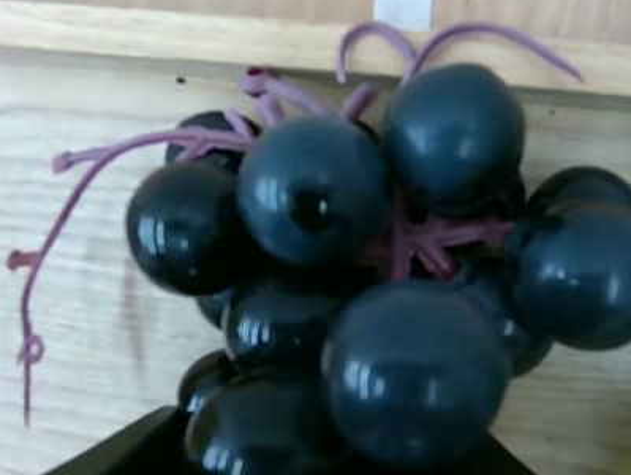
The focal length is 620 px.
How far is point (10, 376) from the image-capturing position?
0.470 ft

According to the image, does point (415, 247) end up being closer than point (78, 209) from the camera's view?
Yes

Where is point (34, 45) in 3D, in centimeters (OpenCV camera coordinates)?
(-5.1, -3.5, 12.0)

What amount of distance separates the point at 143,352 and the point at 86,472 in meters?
0.041

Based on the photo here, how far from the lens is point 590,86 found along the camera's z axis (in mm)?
98

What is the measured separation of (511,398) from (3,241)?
0.373ft

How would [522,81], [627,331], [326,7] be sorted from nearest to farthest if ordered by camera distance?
[627,331] < [522,81] < [326,7]

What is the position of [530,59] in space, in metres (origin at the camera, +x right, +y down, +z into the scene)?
(0.036, -0.030, 0.100)

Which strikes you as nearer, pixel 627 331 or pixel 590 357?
pixel 627 331

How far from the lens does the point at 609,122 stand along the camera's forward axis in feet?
0.362

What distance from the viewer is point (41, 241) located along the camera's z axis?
13.9 cm

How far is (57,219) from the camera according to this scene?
12.9 centimetres

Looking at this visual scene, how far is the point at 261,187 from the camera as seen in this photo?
0.091 meters

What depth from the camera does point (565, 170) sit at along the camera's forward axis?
0.352ft

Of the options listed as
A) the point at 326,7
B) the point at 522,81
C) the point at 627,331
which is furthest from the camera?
the point at 326,7

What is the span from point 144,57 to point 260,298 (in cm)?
5.1

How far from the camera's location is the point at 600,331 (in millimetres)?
80

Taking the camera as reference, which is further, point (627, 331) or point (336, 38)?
point (336, 38)

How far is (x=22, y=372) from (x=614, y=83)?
0.135 metres

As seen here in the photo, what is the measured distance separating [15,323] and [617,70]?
133 millimetres

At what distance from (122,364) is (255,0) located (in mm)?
83

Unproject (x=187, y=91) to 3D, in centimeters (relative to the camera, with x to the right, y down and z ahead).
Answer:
(-2.6, -3.0, 12.9)

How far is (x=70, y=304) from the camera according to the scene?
0.455ft
